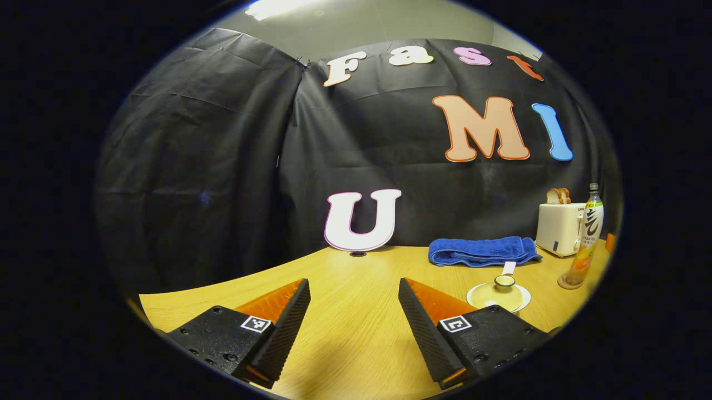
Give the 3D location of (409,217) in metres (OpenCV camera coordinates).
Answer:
(0.239, 0.081, 0.786)

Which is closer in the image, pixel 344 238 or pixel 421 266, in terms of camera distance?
pixel 421 266

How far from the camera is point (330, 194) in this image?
34.88 inches

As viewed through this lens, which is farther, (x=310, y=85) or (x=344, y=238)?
(x=310, y=85)

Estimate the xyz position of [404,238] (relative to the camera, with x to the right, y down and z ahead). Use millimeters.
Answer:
(222, 196, 799)

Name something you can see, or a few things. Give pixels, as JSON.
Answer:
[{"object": "bottle", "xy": [587, 236]}, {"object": "teacup", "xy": [503, 288]}, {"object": "coaster", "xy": [569, 283]}]

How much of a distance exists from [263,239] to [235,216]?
0.599ft

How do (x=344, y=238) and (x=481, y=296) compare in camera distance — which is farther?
(x=344, y=238)

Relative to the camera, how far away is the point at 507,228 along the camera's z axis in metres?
0.562

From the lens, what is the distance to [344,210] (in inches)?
31.46

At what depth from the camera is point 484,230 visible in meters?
0.623

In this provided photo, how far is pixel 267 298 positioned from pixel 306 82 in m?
1.349

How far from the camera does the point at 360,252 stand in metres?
0.650

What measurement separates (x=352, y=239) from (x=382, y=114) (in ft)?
2.232

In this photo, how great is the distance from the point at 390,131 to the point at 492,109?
51.7cm

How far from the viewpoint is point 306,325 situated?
0.204 metres

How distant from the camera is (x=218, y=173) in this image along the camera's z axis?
0.584m

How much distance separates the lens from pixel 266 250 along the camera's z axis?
29.80 inches
